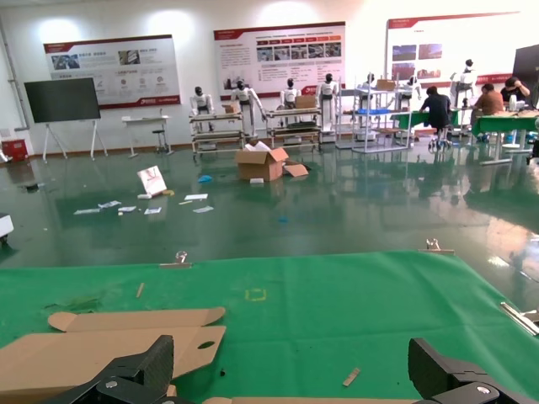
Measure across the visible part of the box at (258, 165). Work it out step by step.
Actual span ≈ 61.8 cm
Endpoints: (238, 166), (282, 164)
Span in the image = √((282 − 238)² + (166 − 164)²) = 44 px
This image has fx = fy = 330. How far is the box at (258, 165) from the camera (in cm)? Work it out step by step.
Distance from the camera = focal length × actual span / span in the image = 330 × 61.8 / 44 = 463.5 cm
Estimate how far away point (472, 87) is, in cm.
606.6
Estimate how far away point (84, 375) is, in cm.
40.5
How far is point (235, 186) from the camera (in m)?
4.673
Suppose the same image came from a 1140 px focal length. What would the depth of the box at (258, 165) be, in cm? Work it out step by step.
Distance from the camera = focal length × actual span / span in the image = 1140 × 61.8 / 44 = 1601.2 cm
